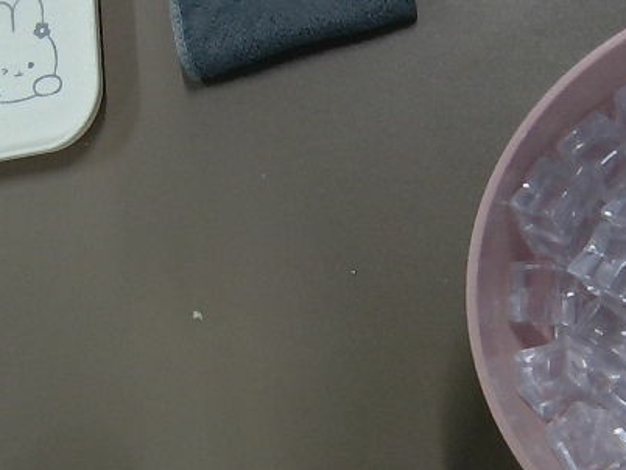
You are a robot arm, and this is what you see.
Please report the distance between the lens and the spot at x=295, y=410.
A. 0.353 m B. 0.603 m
A. 0.353 m
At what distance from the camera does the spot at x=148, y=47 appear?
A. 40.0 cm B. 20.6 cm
A. 40.0 cm
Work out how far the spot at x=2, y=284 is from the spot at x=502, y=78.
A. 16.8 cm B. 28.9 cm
B. 28.9 cm
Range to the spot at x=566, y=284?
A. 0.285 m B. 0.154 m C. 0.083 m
A. 0.285 m
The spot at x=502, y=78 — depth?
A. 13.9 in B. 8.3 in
A. 13.9 in
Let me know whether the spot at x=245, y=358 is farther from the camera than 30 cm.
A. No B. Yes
B. Yes
